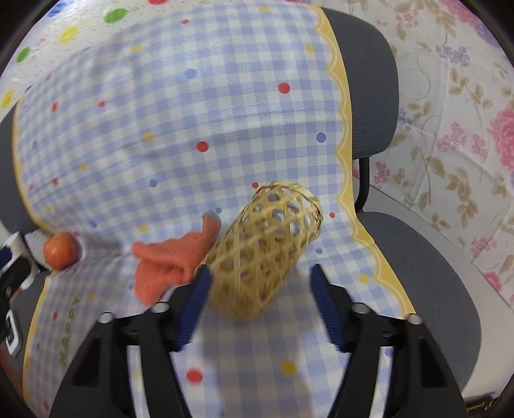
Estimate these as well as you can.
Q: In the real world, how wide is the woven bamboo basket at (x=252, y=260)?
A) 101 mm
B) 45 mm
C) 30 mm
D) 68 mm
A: D) 68 mm
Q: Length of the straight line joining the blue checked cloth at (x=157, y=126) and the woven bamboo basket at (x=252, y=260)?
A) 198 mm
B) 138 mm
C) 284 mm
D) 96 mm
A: A) 198 mm
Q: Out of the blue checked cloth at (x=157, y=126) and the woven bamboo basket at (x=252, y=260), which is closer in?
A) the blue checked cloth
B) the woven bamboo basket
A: B) the woven bamboo basket
